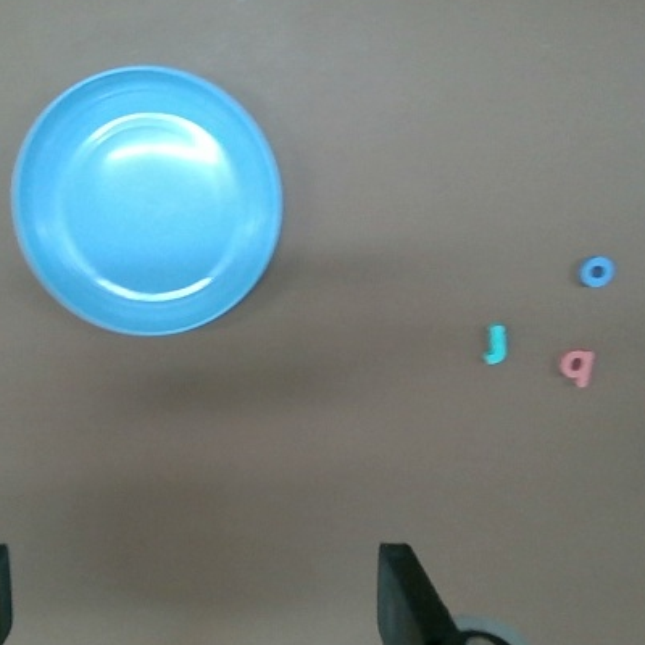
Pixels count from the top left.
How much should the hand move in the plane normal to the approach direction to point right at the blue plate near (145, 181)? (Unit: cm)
5.9 cm to the left, 14.2 cm up
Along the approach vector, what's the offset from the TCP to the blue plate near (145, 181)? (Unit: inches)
13.0 in
